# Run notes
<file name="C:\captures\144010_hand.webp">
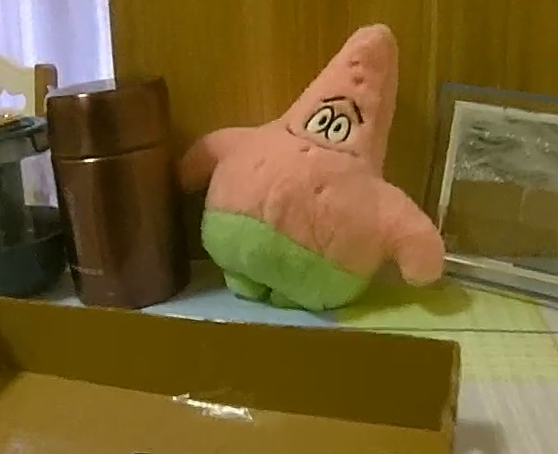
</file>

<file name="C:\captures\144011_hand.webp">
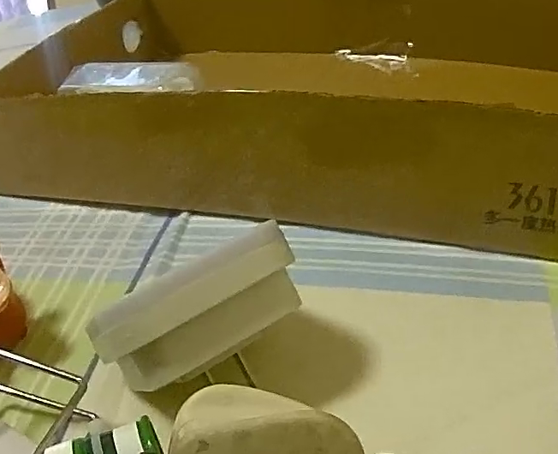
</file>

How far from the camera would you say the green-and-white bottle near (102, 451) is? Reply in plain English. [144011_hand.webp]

16.1cm from the camera.

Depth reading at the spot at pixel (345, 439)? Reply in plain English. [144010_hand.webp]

Roughly 36.4cm.

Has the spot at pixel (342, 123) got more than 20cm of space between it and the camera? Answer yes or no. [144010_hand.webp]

yes

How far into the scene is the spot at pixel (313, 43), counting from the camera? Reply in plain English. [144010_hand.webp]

Maybe 56.7cm.

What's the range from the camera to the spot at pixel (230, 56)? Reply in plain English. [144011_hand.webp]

About 48.0cm from the camera.

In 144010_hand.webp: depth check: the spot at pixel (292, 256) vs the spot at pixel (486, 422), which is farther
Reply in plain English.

The spot at pixel (292, 256) is the more distant one.

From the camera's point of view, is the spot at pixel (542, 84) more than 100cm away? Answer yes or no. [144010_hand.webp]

no

